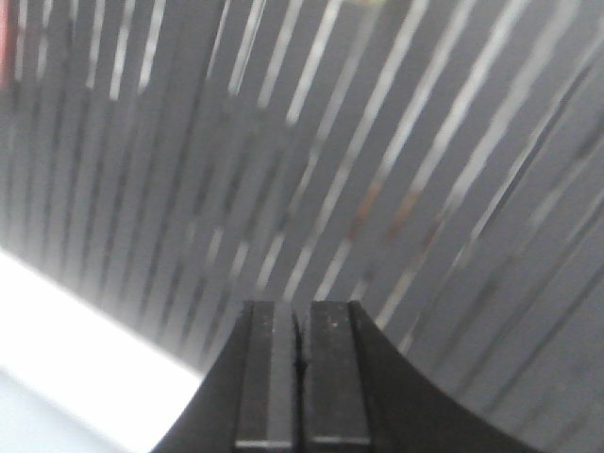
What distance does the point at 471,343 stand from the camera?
8.71 inches

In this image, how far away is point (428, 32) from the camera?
0.19 m

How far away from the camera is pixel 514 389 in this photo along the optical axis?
0.727ft

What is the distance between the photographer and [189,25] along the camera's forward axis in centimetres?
22.4

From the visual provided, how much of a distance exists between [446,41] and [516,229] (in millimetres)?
83

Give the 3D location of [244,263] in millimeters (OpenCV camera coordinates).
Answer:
(-31, 29, 256)

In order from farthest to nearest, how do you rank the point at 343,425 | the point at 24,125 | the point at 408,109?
the point at 24,125 → the point at 408,109 → the point at 343,425

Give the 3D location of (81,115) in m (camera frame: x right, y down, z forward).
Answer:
(-0.123, -0.054, 0.263)

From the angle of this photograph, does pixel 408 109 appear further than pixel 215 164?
No

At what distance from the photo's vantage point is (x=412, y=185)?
21.0 centimetres

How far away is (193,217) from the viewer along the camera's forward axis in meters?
0.26

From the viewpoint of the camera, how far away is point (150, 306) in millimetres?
292

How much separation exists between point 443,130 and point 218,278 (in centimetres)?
14.5

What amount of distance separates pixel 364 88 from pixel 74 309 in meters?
0.24

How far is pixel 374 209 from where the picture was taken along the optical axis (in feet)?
0.72

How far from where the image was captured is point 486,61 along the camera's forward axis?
0.18 metres

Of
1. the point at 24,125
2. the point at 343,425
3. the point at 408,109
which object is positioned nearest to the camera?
the point at 343,425

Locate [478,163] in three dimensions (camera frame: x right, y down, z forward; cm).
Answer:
(7.4, -2.0, 19.7)

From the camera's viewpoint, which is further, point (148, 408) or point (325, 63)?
point (148, 408)

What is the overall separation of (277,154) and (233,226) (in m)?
0.05

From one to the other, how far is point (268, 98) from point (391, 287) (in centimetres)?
10.9

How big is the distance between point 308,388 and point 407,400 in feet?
0.05
